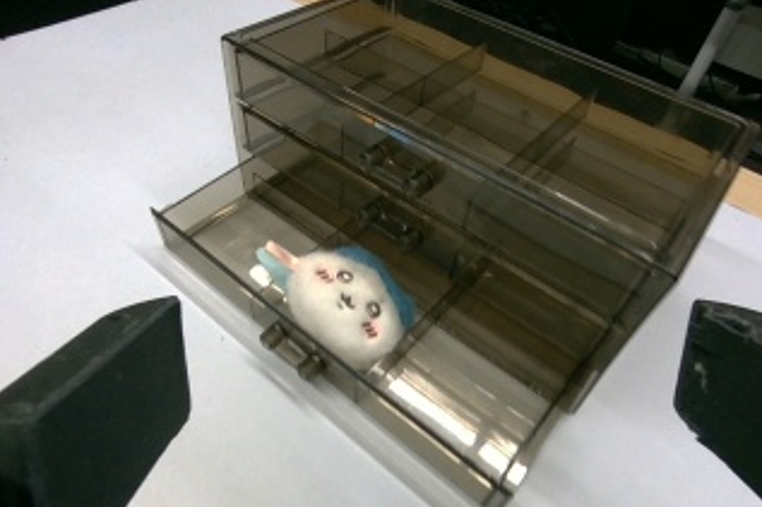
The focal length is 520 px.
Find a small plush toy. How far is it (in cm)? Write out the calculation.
Position in the image: (352, 306)
Endpoints: (300, 324), (370, 254)
Size in the image = √((370 - 300)² + (324 - 254)²) = 99 px
Actual size ≈ 4.9 cm
Distance from the camera = focal length × actual size / size in the image = 520 × 4.9 / 99 = 25.7 cm
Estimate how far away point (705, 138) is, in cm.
25.7
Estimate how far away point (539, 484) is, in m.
0.230
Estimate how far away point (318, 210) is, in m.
0.311
